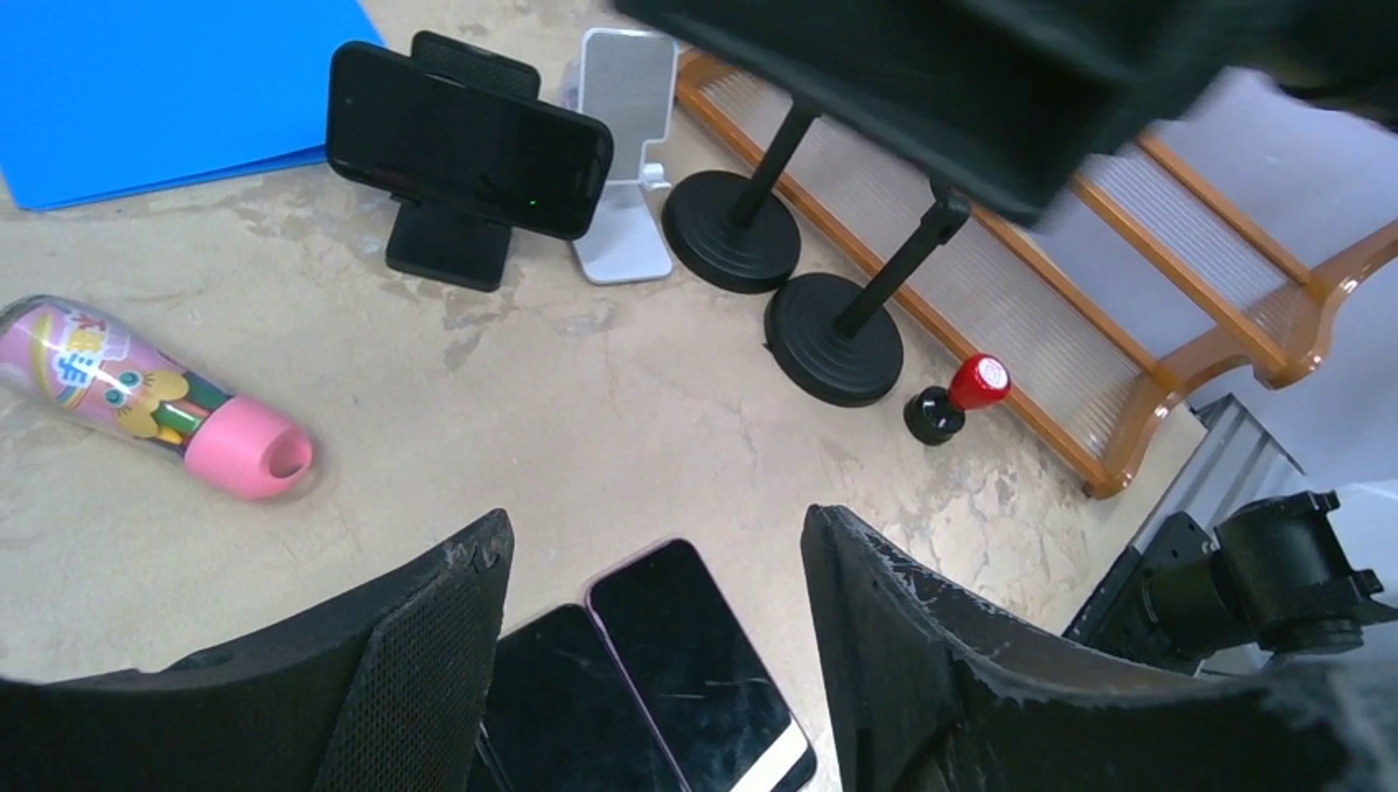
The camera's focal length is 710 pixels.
If the pink-capped bottle near column 75, row 358 were turned to face toward the phone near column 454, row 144, which way would it face in the image, left or right? Right.
To push the pink-capped bottle near column 75, row 358 off the nearer of the photo's left and right edges, which side of it do I poke, left or right? Right.
If the photo were rotated 90 degrees clockwise, which would be further left: the pink-capped bottle near column 75, row 358 or the phone? The pink-capped bottle.
